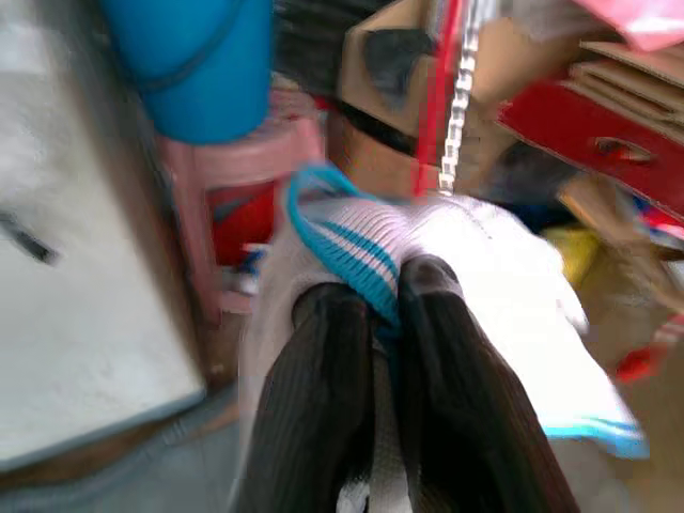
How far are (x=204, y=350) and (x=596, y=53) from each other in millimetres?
779

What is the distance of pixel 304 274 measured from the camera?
0.08 metres

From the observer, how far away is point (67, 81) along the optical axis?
355 mm

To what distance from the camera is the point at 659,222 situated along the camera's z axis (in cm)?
40.3

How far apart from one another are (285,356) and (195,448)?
0.87 meters

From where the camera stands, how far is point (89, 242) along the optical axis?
47.3cm

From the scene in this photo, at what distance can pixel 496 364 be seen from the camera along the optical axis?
0.209ft

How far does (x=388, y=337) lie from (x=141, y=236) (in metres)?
0.50

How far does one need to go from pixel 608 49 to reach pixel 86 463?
3.362 ft

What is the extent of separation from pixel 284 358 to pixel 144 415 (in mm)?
859

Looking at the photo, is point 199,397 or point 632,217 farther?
point 199,397

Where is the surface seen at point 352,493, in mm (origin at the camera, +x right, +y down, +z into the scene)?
(2, 35, 61)

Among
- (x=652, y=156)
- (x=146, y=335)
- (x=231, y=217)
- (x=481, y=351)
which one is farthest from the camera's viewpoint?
(x=231, y=217)

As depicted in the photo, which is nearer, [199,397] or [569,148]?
[569,148]

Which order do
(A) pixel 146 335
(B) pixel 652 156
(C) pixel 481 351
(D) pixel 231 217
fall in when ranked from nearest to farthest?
1. (C) pixel 481 351
2. (B) pixel 652 156
3. (A) pixel 146 335
4. (D) pixel 231 217

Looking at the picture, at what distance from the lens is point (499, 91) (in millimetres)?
597

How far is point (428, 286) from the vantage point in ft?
0.25

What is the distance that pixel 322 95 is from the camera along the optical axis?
2.662ft

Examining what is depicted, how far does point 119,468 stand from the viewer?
30.90 inches

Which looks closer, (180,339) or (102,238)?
(102,238)

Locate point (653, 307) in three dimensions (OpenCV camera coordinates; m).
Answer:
(0.318, 0.061, 0.438)

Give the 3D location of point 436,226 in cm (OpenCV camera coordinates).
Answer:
(2.3, -0.5, 10.6)

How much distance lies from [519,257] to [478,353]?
0.09 metres
